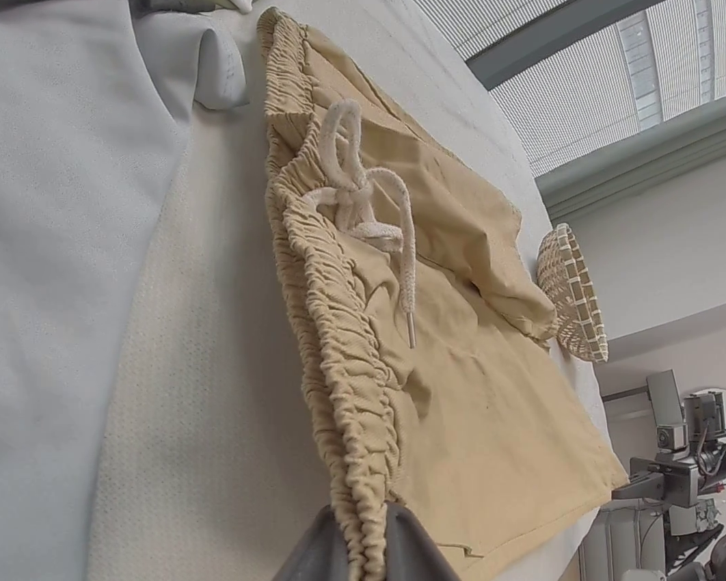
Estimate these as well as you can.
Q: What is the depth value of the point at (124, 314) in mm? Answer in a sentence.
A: The z-distance from the camera to the point at (124, 314) is 107 millimeters.
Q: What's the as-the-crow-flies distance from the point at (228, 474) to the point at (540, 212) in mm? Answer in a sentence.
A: From the point at (228, 474) to the point at (540, 212) it is 1121 millimeters.
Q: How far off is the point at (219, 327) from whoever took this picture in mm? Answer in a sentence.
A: From the lens, the point at (219, 327) is about 140 millimeters away.
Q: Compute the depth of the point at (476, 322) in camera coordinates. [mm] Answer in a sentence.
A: The camera sees the point at (476, 322) at a depth of 303 millimeters.
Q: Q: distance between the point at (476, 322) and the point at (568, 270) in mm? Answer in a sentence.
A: The real-world distance between the point at (476, 322) and the point at (568, 270) is approximately 345 millimeters.
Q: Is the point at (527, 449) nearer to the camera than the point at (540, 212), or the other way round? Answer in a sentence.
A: Between the point at (540, 212) and the point at (527, 449), the one closer to the camera is the point at (527, 449).
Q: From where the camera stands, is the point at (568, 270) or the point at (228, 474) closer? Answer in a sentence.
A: Between the point at (568, 270) and the point at (228, 474), the one closer to the camera is the point at (228, 474).
